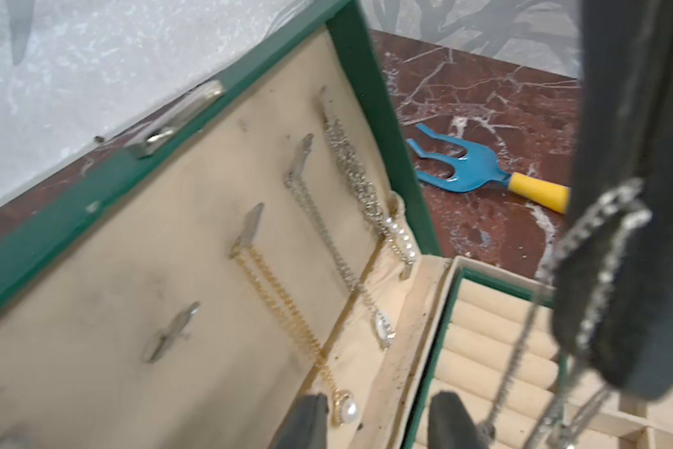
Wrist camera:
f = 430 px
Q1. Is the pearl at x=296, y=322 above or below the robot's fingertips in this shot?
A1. above

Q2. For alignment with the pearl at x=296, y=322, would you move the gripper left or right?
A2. left

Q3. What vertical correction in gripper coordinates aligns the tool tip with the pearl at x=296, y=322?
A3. 5.1 centimeters down

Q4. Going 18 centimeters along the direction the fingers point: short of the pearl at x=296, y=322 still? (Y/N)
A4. N

